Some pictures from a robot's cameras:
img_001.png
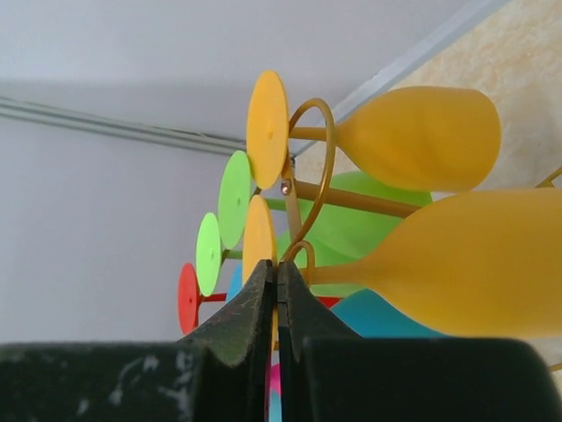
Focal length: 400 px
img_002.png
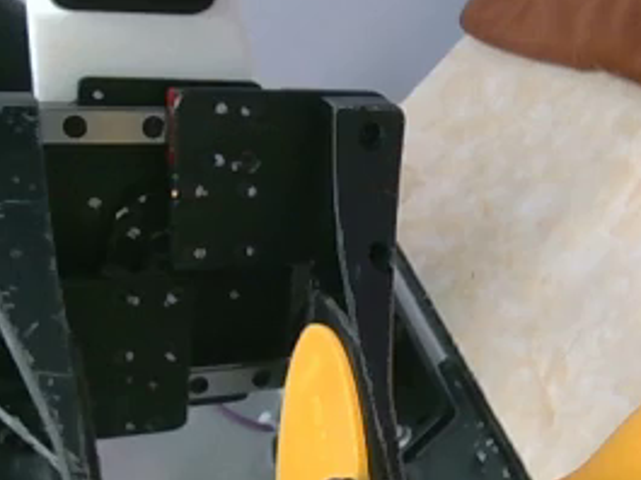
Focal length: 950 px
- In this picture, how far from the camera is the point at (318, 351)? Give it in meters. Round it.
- approximately 0.18 meters
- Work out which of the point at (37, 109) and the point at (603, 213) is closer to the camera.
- the point at (37, 109)
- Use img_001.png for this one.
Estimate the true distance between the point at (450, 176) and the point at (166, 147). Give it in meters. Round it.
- approximately 0.79 meters
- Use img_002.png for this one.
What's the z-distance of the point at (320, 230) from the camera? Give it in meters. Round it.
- approximately 0.26 meters
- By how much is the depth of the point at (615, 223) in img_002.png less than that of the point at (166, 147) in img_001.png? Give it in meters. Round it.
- 0.40 meters
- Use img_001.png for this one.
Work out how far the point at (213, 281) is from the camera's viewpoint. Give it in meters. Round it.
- approximately 0.34 meters
